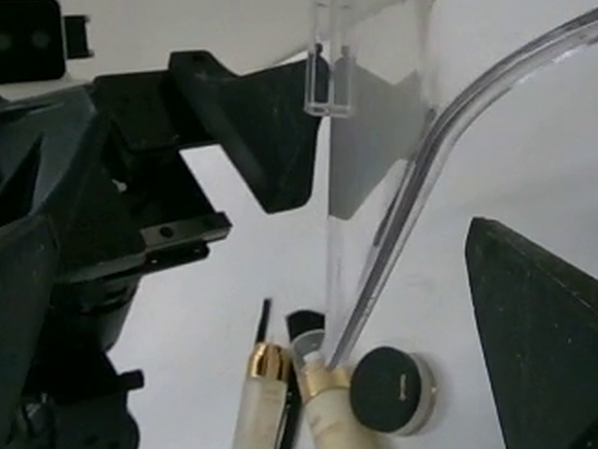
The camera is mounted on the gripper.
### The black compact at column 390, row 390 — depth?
In this image, the depth of the black compact at column 390, row 390 is roughly 55.4 centimeters.

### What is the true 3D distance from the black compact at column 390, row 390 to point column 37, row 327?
The actual distance between the black compact at column 390, row 390 and point column 37, row 327 is close to 43.9 centimeters.

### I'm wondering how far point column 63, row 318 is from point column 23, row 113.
Taking depth into account, point column 23, row 113 and point column 63, row 318 are 12.9 centimeters apart.

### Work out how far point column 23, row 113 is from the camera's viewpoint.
The range from the camera to point column 23, row 113 is 23.8 centimeters.

